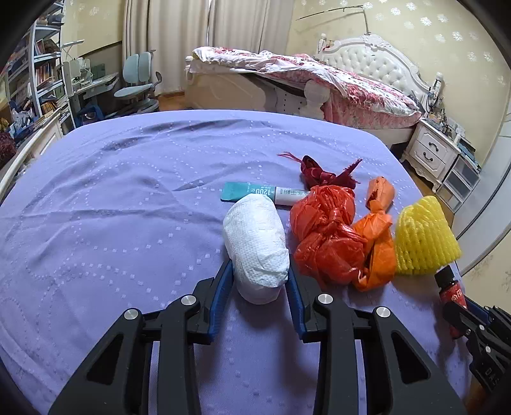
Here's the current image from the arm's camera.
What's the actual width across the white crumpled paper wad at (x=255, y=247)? 3.4 centimeters.
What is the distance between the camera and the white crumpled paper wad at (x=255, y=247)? 10.5 centimeters.
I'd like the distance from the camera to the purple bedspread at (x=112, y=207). 15.5 centimeters.
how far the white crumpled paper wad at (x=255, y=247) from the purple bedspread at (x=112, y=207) 15.2 centimeters.
